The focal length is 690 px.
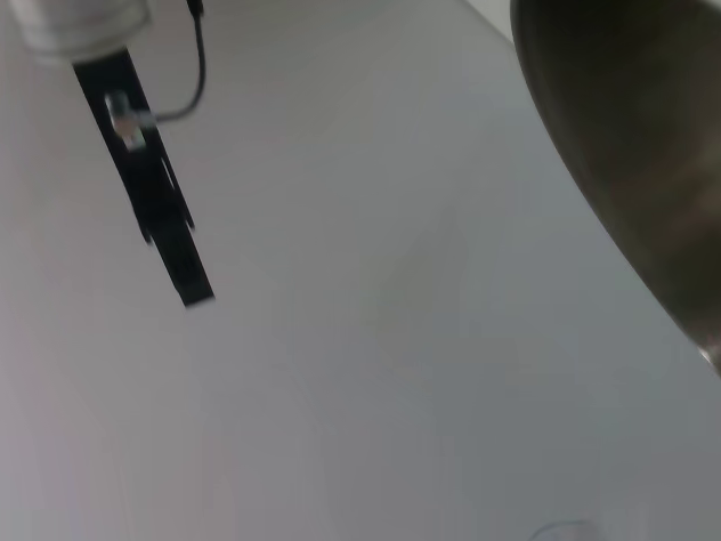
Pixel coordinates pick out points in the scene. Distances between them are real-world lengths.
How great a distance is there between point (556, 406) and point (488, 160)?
6.57 inches

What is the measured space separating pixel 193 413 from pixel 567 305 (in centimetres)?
25.0

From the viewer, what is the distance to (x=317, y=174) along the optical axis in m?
0.464

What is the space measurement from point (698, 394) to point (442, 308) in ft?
0.555

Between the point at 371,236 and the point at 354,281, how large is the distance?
32 millimetres

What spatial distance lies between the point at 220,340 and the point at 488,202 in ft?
0.649

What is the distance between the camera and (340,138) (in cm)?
46.8

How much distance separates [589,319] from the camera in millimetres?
455

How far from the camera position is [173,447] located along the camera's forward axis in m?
0.434

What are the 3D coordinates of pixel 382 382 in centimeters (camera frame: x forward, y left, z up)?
(44.5, -1.4, -7.2)

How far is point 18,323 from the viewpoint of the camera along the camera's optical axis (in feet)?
1.446

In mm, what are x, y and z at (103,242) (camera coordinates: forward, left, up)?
(448, 166, 18)

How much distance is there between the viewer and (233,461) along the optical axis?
0.435 m

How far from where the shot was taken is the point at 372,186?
46.4 centimetres

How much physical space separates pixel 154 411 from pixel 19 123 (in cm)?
20.8

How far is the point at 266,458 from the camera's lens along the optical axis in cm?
43.6

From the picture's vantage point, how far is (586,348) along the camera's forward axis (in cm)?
45.2

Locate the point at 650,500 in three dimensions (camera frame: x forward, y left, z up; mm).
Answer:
(433, -178, -142)
